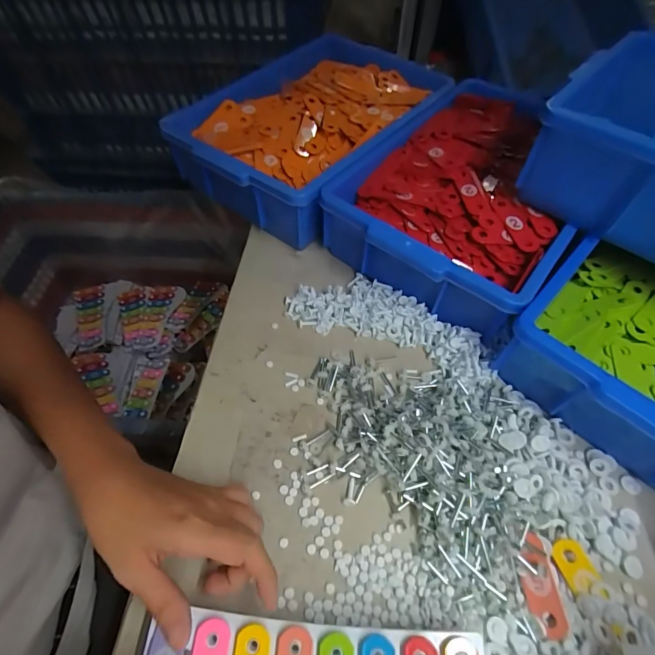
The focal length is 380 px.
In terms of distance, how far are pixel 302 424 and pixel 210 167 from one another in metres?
0.32

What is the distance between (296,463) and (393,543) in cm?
10.5

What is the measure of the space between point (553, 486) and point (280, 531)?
237 millimetres

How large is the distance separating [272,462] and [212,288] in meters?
0.92

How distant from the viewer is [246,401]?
1.261ft

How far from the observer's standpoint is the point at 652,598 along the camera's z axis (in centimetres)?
30.8

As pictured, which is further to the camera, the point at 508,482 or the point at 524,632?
the point at 508,482

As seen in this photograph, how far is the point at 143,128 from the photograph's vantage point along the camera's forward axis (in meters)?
0.94

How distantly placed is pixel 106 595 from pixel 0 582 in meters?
0.13

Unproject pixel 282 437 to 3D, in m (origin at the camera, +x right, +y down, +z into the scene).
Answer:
(-0.044, 0.105, 0.364)

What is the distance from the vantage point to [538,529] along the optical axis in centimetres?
31.4

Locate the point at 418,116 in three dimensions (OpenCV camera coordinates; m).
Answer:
(0.121, -0.280, 0.504)

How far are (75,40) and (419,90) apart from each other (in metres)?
0.76

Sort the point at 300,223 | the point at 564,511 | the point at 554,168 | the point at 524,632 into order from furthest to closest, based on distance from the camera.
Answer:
the point at 300,223, the point at 554,168, the point at 564,511, the point at 524,632

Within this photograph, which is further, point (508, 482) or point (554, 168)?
point (554, 168)

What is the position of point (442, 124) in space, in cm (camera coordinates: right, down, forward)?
(15.0, -26.6, 49.6)

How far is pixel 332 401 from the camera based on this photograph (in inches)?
15.16

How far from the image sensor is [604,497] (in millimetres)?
341

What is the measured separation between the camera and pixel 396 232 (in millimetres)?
382

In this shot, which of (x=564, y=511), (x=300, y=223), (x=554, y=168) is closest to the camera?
(x=564, y=511)

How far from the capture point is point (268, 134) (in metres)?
0.50

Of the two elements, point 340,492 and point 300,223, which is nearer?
point 340,492

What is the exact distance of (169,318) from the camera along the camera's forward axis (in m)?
1.08
